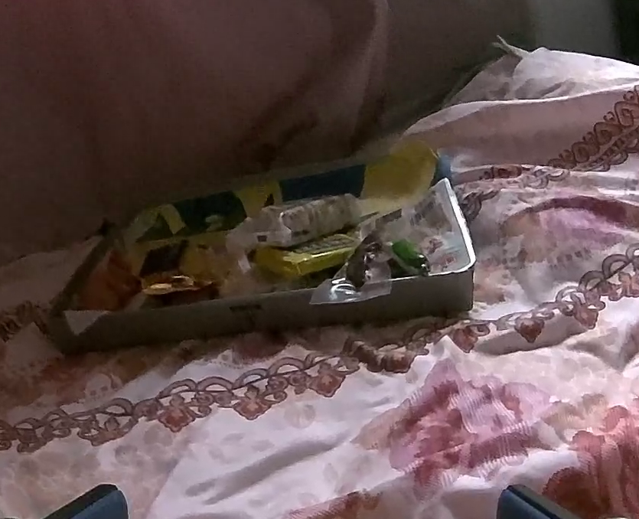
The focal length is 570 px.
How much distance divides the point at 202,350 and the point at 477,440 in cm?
22.1

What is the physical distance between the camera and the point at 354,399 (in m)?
0.334

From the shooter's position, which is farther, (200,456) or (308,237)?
(308,237)

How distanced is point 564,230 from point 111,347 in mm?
379

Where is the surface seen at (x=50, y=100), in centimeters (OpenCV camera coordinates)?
(-38.9, -24.6, 75.4)

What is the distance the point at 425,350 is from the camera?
1.189ft

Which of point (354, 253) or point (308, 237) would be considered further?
point (308, 237)

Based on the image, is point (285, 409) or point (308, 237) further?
point (308, 237)

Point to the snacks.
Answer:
(298,252)

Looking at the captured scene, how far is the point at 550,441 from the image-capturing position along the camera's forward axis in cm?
24.9

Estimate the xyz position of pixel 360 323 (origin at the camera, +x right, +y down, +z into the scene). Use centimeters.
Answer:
(2.9, 4.6, 40.8)

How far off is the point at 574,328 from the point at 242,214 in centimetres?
38.3

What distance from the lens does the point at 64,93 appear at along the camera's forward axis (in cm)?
75.5

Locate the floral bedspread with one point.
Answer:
(534, 421)

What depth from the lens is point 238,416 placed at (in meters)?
0.338

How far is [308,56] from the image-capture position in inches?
30.02

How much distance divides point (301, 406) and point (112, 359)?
174 millimetres

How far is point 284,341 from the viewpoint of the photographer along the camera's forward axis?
0.406m

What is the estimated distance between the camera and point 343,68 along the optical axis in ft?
2.400
